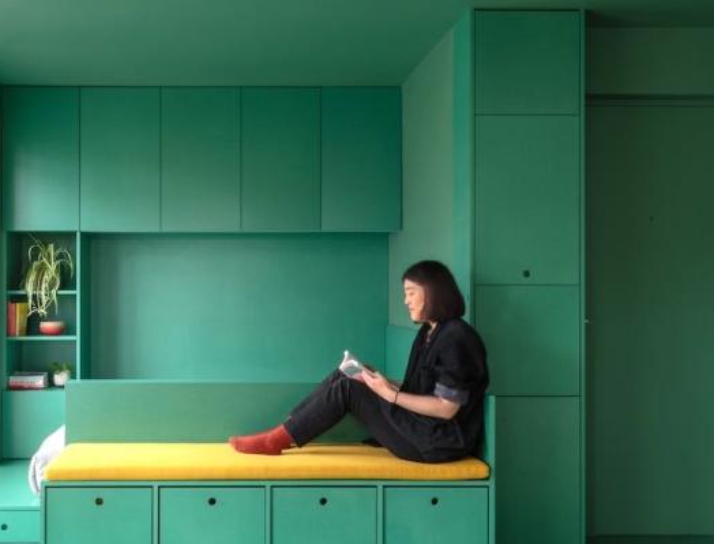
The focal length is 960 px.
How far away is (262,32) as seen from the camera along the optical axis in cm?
479

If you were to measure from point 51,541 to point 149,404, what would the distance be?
82 cm

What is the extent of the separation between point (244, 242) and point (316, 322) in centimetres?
72

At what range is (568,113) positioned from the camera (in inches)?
178

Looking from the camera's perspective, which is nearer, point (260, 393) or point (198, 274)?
point (260, 393)

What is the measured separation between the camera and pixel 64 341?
6.15 metres

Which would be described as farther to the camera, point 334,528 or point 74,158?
point 74,158

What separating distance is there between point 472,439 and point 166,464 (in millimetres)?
1291

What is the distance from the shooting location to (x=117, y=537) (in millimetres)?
3874

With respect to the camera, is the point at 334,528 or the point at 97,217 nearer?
the point at 334,528

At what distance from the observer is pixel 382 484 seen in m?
3.99

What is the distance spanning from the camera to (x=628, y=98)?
5.08 m

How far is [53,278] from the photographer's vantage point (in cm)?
597

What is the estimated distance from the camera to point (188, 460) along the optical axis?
3.97m

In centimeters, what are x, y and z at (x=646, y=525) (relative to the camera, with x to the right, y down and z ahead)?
(147, 130, 510)

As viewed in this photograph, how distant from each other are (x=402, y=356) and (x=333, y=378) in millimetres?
1422

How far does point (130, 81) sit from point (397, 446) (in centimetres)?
298

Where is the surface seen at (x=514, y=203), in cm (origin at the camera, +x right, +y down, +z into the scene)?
(71, -31, 449)

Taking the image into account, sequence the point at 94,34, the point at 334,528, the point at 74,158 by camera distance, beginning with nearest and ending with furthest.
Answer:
the point at 334,528 < the point at 94,34 < the point at 74,158

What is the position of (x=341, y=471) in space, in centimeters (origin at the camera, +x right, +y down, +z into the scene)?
(-7, 82, 398)

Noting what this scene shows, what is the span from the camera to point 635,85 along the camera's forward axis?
196 inches

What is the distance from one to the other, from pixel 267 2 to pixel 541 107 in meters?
1.34

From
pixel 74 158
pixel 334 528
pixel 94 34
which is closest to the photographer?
pixel 334 528
